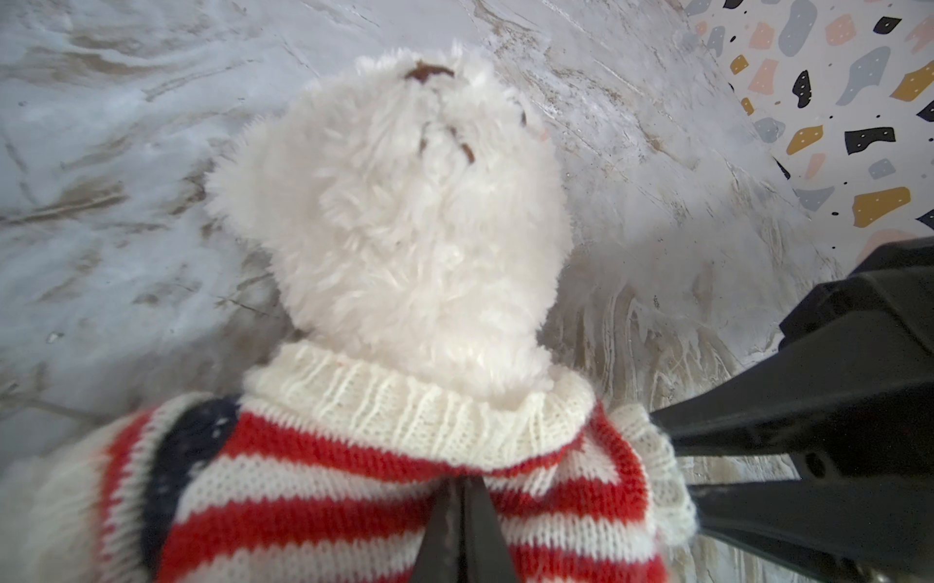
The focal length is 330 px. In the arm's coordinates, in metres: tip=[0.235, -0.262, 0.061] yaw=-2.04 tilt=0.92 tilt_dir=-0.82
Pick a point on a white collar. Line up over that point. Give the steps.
White collar: at (420, 403)
Going straight down, the gripper lands at: (406, 481)
Error right in the image ≈ -0.018 m (as if seen from straight overhead; perspective puts the point's pixel right of the landing spot)
Error up in the image ≈ 0.021 m
Image right, in the arm's axes = (cos(yaw), sin(yaw)) = (cos(-2.04), sin(-2.04)) = (-0.452, -0.892)
Image up, in the arm's axes = (-sin(yaw), cos(yaw)) = (0.892, -0.452)
Move = error right × image right + error up × image up = -0.018 × (-0.452, -0.892) + 0.021 × (0.892, -0.452) = (0.027, 0.007) m
Target = tip + move = (0.235, -0.262) + (0.027, 0.007) = (0.262, -0.255) m
Distance to move = √(0.027² + 0.007²) = 0.028 m
Lined up before moving (within 0.02 m)? 0.028 ≥ 0.02, so no
